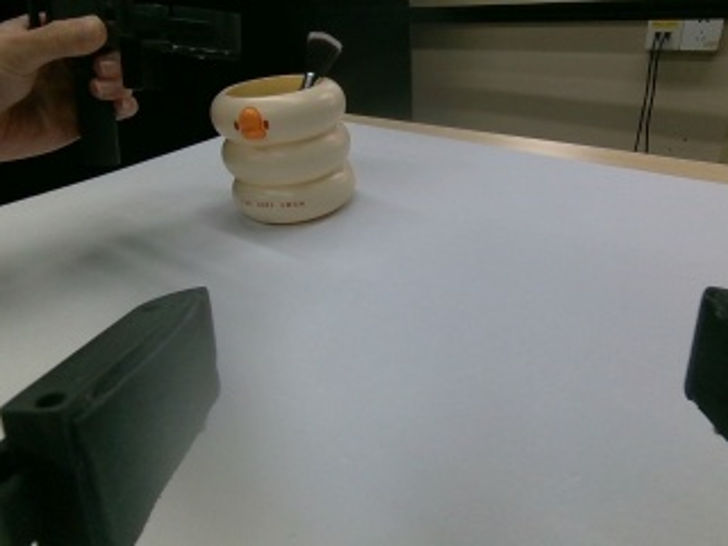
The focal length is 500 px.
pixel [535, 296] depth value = 27.7 centimeters
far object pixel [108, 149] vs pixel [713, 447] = pixel [108, 149]
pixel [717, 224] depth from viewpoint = 31.8 centimeters
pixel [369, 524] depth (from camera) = 17.8 centimeters
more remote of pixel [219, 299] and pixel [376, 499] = pixel [219, 299]
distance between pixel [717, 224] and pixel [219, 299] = 33.8 centimeters
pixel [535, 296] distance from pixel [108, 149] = 31.3 centimeters
